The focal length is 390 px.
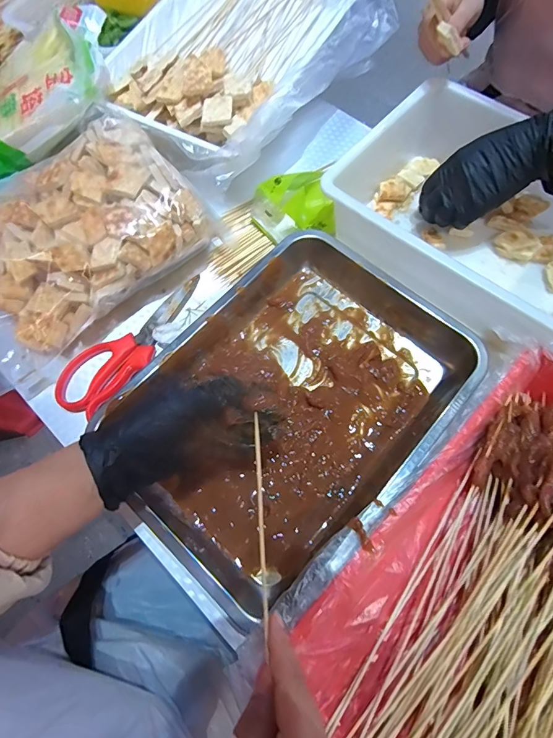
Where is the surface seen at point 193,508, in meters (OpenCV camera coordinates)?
(-0.083, 0.139, 0.389)

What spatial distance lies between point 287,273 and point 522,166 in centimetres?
26.9

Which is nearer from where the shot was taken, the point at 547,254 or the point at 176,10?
the point at 547,254

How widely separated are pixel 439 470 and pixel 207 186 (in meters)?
0.41

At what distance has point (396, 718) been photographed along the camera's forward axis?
0.29 meters

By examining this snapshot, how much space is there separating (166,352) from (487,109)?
52.8 centimetres

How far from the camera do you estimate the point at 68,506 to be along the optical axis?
280 mm

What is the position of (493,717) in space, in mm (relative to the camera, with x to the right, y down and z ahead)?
(158, 253, 284)

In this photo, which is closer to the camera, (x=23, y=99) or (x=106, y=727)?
(x=106, y=727)

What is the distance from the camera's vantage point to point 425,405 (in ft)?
1.38

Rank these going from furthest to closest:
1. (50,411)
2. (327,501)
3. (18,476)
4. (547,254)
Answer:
(547,254) → (50,411) → (327,501) → (18,476)

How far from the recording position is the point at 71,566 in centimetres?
46.9

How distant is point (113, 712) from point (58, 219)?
43.5 centimetres

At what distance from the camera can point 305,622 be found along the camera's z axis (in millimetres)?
299

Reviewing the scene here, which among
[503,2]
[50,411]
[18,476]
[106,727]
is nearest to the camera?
[106,727]

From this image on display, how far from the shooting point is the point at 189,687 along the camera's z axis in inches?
13.02

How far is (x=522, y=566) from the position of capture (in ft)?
1.04

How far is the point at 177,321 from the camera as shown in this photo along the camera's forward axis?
1.537ft

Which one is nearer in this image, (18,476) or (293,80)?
(18,476)

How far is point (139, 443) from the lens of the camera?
0.949 feet

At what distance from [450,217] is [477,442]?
0.865 ft

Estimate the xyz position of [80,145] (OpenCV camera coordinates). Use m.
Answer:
(-0.226, -0.257, 0.450)

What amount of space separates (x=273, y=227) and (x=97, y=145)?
221mm
